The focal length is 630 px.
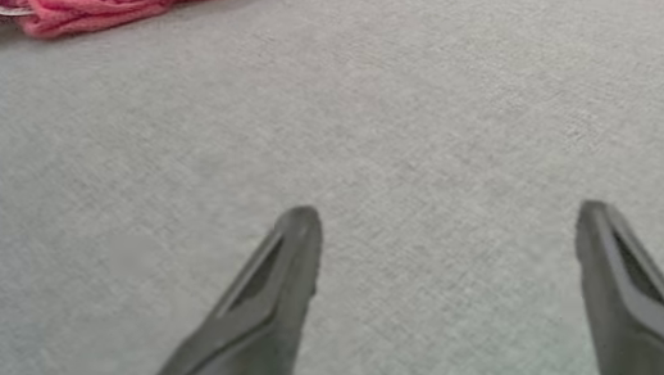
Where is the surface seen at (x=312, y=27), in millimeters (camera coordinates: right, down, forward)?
(-9, -78, 311)

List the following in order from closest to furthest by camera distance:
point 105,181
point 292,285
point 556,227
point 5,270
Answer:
point 292,285
point 556,227
point 5,270
point 105,181

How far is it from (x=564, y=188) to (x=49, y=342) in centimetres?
15.4

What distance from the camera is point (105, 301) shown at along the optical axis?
19.2 cm

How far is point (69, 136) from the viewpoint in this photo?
26.2 cm

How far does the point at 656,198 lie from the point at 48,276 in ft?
0.610

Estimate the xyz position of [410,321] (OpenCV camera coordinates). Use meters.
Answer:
(0.020, 0.035, 0.163)

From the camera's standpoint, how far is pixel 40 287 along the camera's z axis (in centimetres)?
20.2

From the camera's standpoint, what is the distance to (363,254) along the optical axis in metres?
0.184

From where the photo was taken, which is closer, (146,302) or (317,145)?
(146,302)

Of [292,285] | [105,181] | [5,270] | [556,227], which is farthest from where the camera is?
[105,181]

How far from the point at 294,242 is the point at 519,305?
83 millimetres

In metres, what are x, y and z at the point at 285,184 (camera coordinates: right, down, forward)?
(-0.015, -0.001, 0.217)

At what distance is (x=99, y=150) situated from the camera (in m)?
0.251

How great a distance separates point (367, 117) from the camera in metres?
0.239

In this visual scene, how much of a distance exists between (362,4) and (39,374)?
8.92 inches

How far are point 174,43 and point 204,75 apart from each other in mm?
41

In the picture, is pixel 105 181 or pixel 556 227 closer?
pixel 556 227

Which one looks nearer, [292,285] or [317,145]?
[292,285]

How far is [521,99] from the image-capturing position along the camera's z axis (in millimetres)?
236

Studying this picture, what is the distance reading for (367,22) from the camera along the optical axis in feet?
1.019

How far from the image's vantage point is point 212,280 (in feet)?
0.620

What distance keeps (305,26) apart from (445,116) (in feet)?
0.357
